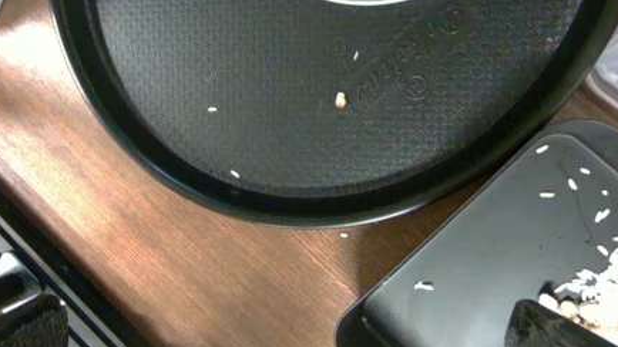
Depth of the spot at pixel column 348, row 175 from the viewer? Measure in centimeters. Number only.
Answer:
29.6
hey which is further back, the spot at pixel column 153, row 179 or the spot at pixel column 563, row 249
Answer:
spot at pixel column 153, row 179
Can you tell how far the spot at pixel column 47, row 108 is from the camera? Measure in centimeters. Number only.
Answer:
35.6
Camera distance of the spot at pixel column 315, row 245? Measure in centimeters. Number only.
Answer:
31.1
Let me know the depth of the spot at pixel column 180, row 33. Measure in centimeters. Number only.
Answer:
31.4
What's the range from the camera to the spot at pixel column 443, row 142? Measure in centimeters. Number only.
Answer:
27.7
